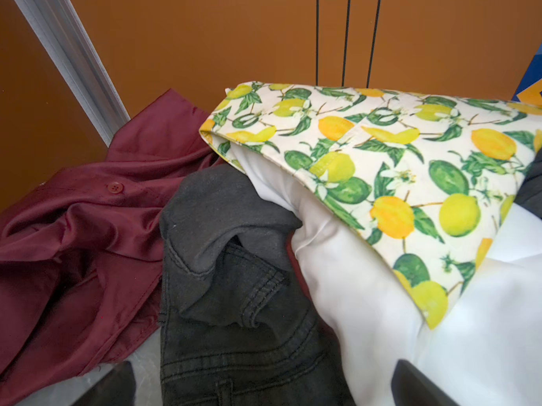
If the camera pans left, does the fabric at (529, 356) leave the frame later or earlier than whatever is at the centre right now?
Answer:
earlier
Compared with the spot now at the image centre, does the lemon-print cloth at (414, 164) slip out of the picture earlier or later when the camera turns left?
Answer:
earlier
